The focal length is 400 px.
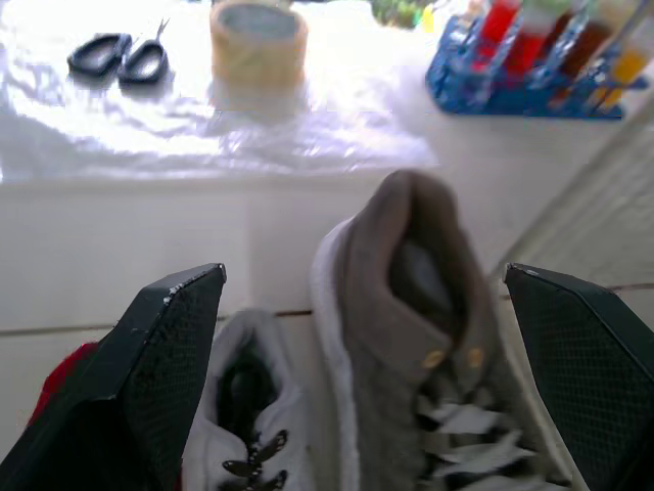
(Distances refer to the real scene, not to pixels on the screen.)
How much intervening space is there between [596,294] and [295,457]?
138 mm

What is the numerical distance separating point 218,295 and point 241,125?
25.8 centimetres

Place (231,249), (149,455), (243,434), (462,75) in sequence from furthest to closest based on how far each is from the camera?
(462,75)
(231,249)
(243,434)
(149,455)

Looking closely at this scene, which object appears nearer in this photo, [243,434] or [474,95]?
[243,434]

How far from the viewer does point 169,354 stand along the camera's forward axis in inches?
2.70

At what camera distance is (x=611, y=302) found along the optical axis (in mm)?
74

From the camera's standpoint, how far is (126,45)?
0.36m

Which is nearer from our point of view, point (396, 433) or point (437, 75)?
point (396, 433)

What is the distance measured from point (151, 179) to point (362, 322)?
0.18m

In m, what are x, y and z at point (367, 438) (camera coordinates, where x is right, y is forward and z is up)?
(0.018, 0.193, -0.093)

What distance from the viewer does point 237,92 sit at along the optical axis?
0.35 m

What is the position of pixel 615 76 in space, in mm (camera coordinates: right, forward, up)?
(328, 458, 193)

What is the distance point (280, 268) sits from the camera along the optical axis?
0.828ft

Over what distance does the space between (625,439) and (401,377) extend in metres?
0.13

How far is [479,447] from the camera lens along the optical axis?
7.71 inches

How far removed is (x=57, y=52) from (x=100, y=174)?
155 mm

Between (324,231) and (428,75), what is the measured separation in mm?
252

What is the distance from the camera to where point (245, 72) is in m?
0.35

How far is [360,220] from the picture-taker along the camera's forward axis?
0.21 metres

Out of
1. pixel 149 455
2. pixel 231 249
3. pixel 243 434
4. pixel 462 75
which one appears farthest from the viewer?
pixel 462 75

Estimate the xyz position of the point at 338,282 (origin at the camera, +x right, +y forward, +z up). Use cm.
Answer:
(0.5, 21.9, -2.0)

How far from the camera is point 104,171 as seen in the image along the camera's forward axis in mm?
271

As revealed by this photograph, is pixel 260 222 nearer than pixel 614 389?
No
